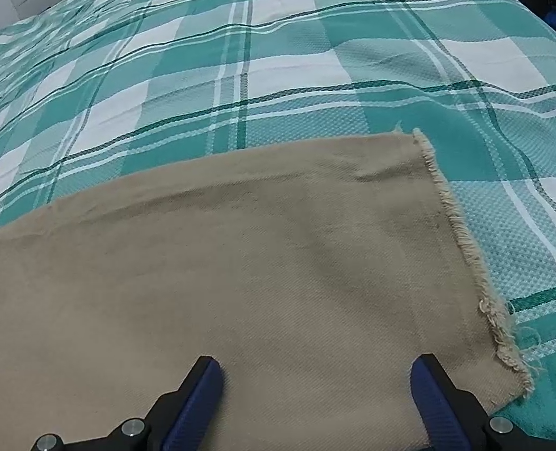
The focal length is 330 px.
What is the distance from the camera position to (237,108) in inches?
8.49

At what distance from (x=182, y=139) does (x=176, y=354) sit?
14.3cm

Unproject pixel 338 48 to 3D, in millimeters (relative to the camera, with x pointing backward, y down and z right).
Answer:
(-237, -149, 45)

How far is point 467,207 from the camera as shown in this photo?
5.57 inches

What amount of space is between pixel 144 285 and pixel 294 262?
75 mm

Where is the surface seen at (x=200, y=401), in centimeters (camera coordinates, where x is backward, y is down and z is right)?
(-9.0, 5.5, -2.6)

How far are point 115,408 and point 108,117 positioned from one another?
25.4 centimetres

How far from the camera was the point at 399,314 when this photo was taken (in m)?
0.119

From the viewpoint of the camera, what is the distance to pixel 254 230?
0.153 metres

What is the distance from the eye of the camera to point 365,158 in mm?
166

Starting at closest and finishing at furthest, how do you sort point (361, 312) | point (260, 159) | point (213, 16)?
point (361, 312)
point (260, 159)
point (213, 16)

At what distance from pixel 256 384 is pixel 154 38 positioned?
16.18 inches

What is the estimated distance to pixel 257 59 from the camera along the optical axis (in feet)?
0.819

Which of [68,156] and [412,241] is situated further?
[68,156]

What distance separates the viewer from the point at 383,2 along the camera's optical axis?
0.285 meters

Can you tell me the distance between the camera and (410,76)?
205 mm

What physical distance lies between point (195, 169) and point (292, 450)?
15.3cm

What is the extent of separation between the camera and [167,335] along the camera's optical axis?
5.18 inches

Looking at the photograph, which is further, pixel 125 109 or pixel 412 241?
pixel 125 109

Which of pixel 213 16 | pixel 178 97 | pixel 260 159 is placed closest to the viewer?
pixel 260 159

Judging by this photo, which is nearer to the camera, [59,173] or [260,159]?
[260,159]

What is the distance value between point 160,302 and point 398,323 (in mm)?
106

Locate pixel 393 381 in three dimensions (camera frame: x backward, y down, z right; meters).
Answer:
(-0.104, 0.057, 0.042)
